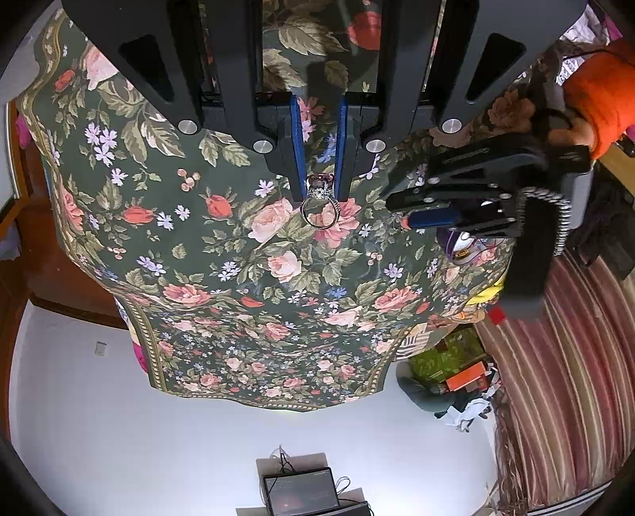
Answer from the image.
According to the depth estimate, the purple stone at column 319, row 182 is 4.7 inches from the camera.
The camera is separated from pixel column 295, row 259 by 9.3 inches.
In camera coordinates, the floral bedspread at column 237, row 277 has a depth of 8.6 inches.
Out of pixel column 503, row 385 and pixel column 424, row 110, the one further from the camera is pixel column 503, row 385.
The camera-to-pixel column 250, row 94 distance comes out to 2.1 inches.
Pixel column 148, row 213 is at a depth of 5.2 inches.
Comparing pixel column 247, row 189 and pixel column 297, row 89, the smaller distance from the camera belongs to pixel column 297, row 89.
